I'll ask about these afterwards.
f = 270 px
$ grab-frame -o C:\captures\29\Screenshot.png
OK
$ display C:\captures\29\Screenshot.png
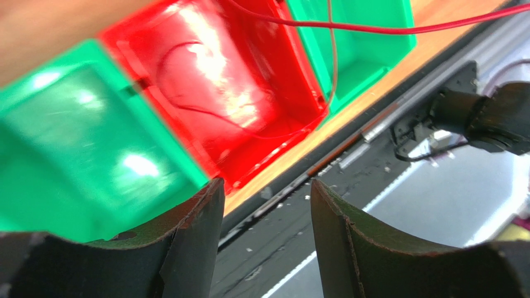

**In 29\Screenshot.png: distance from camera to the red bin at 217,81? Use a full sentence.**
In camera coordinates, the red bin at 217,81 has a depth of 10.6 inches.

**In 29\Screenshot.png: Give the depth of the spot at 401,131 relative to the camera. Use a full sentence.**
In camera coordinates, the spot at 401,131 has a depth of 16.3 inches.

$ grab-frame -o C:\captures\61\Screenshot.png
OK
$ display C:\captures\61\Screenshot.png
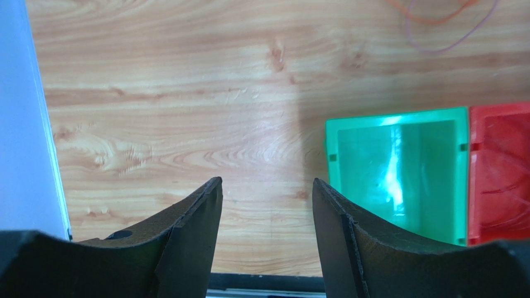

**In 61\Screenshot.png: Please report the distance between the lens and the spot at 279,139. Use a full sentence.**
Seen from the camera, the spot at 279,139 lies at a depth of 13.1 inches.

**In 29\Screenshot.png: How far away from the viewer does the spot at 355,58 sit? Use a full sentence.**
Looking through the camera, the spot at 355,58 is about 13.1 inches away.

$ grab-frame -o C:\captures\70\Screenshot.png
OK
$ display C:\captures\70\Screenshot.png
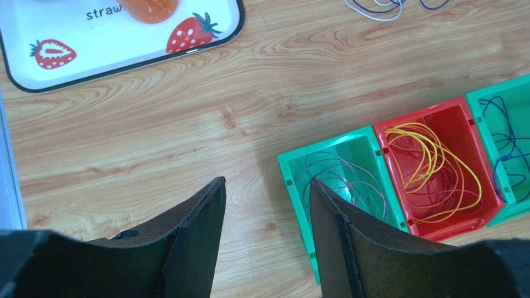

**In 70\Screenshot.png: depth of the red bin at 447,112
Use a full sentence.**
Relative to the camera, the red bin at 447,112 sits at a depth of 13.6 inches.

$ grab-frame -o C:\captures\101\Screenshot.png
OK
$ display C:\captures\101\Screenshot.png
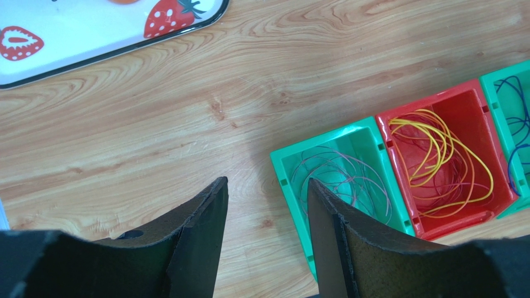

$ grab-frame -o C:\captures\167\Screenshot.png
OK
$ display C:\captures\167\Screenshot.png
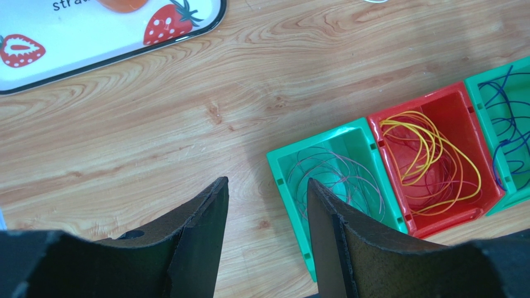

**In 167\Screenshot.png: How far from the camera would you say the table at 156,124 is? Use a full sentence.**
Relative to the camera, the table at 156,124 sits at a depth of 14.8 inches.

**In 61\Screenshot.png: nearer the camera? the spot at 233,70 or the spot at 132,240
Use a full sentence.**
Comparing the spot at 233,70 with the spot at 132,240, the nearer to the camera is the spot at 132,240.

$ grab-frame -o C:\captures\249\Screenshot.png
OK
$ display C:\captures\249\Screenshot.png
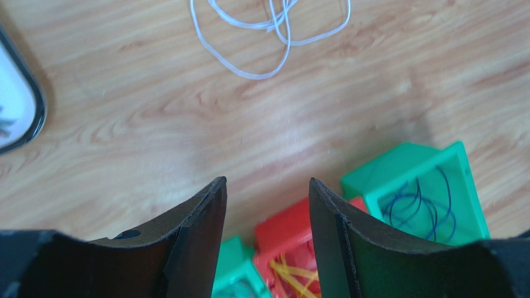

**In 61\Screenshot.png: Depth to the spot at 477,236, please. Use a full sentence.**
Along the camera's viewing axis, the spot at 477,236 is 9.6 inches out.

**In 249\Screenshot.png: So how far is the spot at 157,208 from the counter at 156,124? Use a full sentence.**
The distance from the spot at 157,208 to the counter at 156,124 is 3.6 inches.

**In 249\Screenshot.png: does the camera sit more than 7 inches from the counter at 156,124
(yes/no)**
Yes

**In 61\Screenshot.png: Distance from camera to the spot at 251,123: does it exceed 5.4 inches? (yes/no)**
Yes

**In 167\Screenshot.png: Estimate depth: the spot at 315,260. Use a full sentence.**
By my estimate, the spot at 315,260 is 4.8 inches from the camera.

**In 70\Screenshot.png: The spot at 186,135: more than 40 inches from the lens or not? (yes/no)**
No

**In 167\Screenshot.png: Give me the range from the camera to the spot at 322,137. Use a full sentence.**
The range from the camera to the spot at 322,137 is 11.8 inches.

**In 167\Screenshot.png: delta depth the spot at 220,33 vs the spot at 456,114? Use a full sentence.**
Subtracting the depth of the spot at 456,114 from that of the spot at 220,33 gives 2.3 inches.

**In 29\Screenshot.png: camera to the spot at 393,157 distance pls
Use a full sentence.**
The camera's distance to the spot at 393,157 comes out to 17.0 inches.

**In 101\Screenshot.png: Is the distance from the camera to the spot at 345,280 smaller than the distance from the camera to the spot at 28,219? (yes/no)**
Yes

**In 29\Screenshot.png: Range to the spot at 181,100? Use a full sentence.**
Looking through the camera, the spot at 181,100 is about 10.2 inches away.

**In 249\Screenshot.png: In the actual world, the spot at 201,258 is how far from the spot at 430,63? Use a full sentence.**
The distance from the spot at 201,258 to the spot at 430,63 is 14.3 inches.

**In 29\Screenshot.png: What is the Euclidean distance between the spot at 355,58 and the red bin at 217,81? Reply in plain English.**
Straight-line distance, the spot at 355,58 to the red bin at 217,81: 6.9 inches.

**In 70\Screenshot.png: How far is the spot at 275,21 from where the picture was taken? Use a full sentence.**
The distance between the lens and the spot at 275,21 is 16.2 inches.

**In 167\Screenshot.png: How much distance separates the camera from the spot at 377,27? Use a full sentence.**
The camera is separated from the spot at 377,27 by 15.0 inches.

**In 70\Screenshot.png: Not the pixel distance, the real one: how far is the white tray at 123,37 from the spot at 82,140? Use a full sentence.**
The white tray at 123,37 and the spot at 82,140 sit about 6.6 inches from each other.

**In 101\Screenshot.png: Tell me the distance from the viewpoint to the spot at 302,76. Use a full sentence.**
The range from the camera to the spot at 302,76 is 14.4 inches.

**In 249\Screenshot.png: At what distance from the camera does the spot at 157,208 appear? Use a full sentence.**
The spot at 157,208 sits 11.7 inches from the camera.

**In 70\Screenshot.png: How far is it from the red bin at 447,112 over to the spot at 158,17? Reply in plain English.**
Straight-line distance, the red bin at 447,112 to the spot at 158,17: 16.7 inches.

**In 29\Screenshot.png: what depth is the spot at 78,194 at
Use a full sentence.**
The spot at 78,194 lies at roughly 9.6 inches from the camera.

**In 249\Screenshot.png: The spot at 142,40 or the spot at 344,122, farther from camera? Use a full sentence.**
Of the spot at 142,40 and the spot at 344,122, the one farther from the camera is the spot at 344,122.

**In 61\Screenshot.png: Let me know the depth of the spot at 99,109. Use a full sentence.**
The camera's distance to the spot at 99,109 comes out to 14.1 inches.

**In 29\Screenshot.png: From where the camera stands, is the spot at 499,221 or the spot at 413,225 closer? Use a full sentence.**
Between the spot at 413,225 and the spot at 499,221, the nearer to the camera turns out to be the spot at 413,225.

